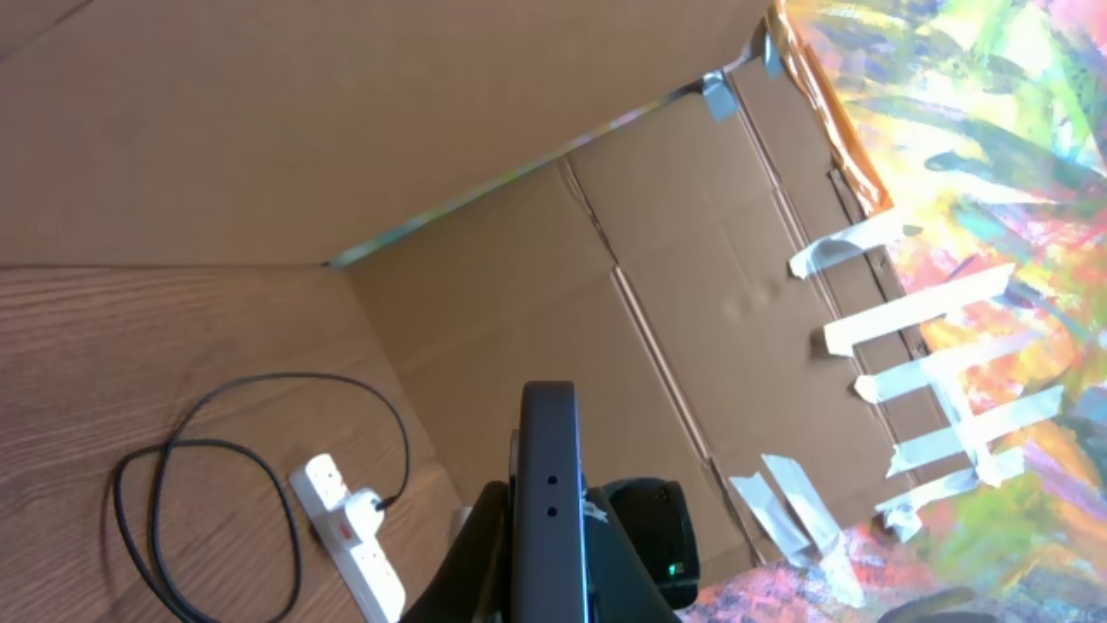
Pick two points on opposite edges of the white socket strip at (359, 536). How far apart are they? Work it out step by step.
Real size: about 5.8 cm
Opposite edges: (330, 553), (378, 525)
Apparent size = sqrt((378 - 330)^2 + (553 - 525)^2) = 56 px
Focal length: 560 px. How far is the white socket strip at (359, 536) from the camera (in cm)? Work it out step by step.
Distance from the camera = focal length * real size / apparent size = 560 * 5.8 / 56 = 58.0 cm
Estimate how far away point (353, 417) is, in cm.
80.2
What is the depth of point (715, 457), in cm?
97.9
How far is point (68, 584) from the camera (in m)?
0.366
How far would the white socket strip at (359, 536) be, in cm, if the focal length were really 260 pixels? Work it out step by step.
Distance from the camera = focal length * real size / apparent size = 260 * 5.8 / 56 = 26.9 cm
